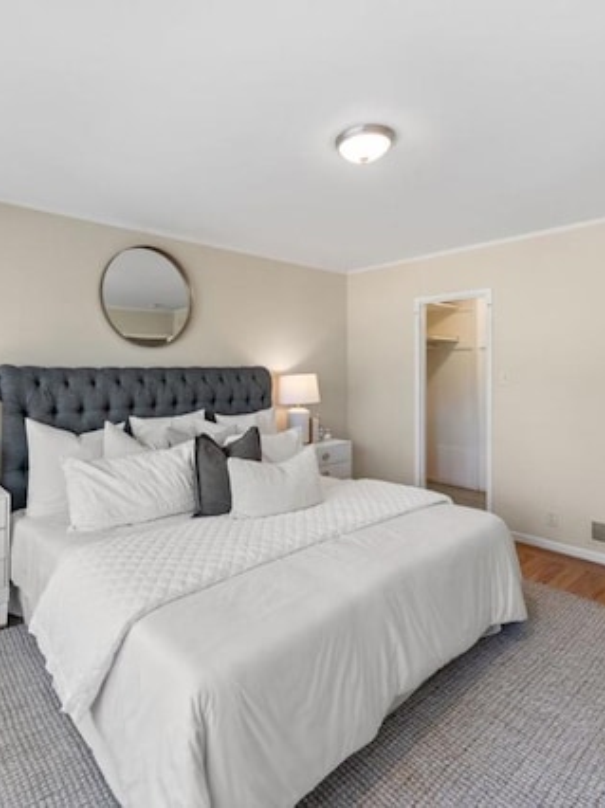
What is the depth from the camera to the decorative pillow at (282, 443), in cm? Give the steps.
Edges: (261, 445), (302, 445)
True span parallel to the image plane ≈ 26.4 cm
Apparent span = 302 − 261 = 41 px
Focal length ≈ 490 px
Depth = focal length × true span ÷ apparent span = 490 × 26.4 ÷ 41 = 315.5 cm
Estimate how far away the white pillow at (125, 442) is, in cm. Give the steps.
Edges: (101, 449), (149, 449)
True span parallel to the image plane ≈ 27.3 cm
Apparent span = 149 − 101 = 48 px
Depth = focal length × true span ÷ apparent span = 490 × 27.3 ÷ 48 = 278.7 cm
